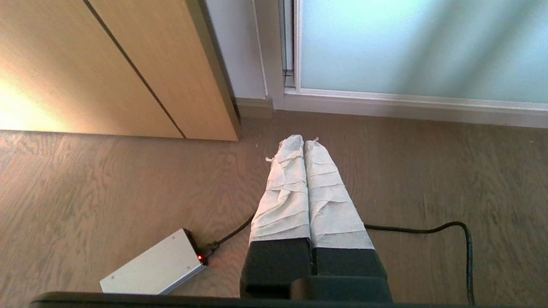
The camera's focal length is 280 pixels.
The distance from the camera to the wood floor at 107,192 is 0.756 m.
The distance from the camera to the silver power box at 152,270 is 0.615 m.
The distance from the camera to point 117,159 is 0.796 m.
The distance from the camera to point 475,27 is 0.535 m.
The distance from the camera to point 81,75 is 0.575 m.
